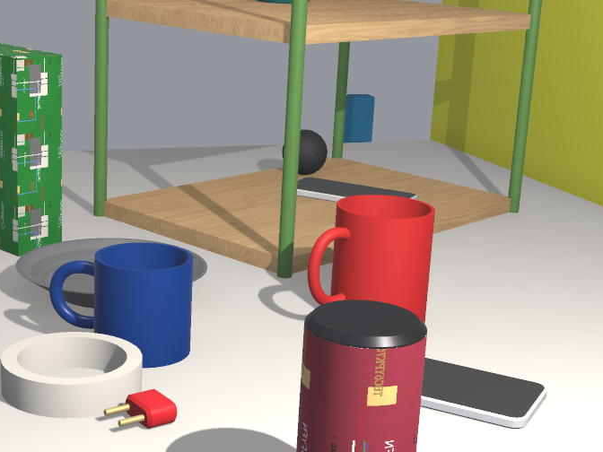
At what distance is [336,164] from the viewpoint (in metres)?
1.493

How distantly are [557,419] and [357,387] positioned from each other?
261 millimetres

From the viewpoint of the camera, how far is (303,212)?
4.056ft

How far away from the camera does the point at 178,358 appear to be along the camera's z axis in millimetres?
848

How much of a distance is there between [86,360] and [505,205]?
674 mm

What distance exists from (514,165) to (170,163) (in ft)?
1.520

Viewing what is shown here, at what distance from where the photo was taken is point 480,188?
1.478 m

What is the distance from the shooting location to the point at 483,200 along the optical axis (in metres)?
1.342

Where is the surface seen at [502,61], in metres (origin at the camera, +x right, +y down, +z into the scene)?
(0.285, -0.233, 1.605)

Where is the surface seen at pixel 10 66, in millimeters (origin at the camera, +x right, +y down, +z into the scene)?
(-269, -147, 1038)

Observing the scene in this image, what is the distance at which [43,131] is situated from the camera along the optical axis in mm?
1070

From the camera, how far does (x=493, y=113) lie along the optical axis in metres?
1.633

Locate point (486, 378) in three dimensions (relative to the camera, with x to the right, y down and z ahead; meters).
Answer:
(0.136, 0.112, 0.833)

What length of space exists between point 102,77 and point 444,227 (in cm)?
40.9

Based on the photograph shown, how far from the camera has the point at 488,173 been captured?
5.161ft

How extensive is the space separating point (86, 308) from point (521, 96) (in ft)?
2.033

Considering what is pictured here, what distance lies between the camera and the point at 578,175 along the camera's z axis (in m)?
1.462
